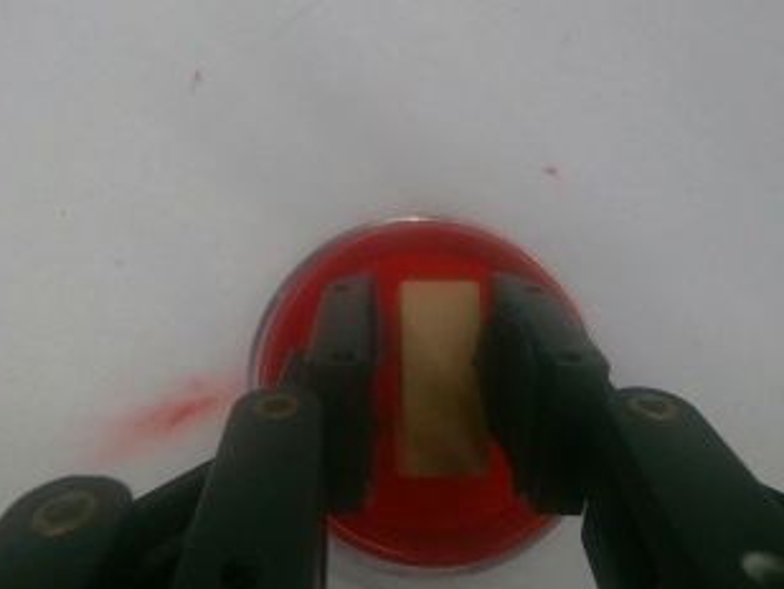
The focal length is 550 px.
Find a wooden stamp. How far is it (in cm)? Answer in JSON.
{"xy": [440, 377], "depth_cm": 9.3}
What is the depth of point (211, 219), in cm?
14.2
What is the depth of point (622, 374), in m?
0.14
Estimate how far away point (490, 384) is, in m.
0.09
